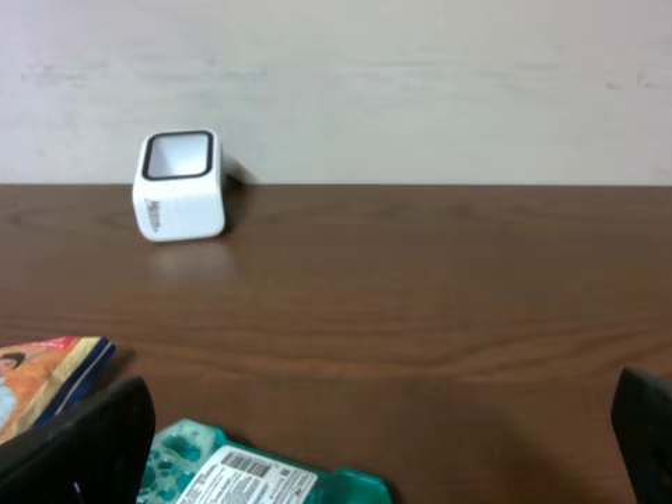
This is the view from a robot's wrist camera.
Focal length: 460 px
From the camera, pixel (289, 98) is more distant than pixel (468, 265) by 129 mm.
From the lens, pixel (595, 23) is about 486 mm away.
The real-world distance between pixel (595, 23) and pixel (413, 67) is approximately 211 mm.
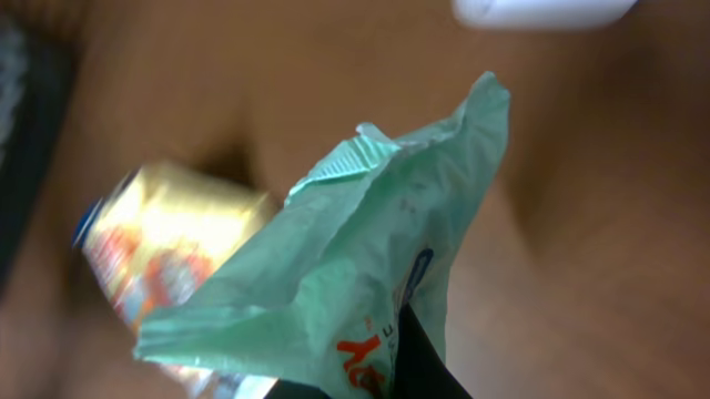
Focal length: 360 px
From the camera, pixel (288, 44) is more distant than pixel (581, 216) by 71 mm.
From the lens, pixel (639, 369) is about 187 mm away.
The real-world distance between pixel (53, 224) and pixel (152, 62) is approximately 200 mm.
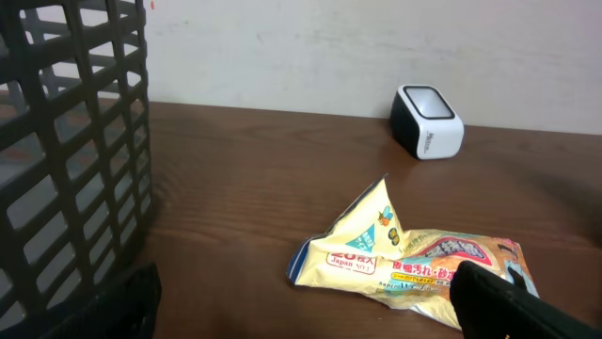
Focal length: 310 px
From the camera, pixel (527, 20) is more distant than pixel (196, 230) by 226 mm.
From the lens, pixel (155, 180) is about 378 mm away.
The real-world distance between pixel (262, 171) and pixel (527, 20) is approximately 546 mm.
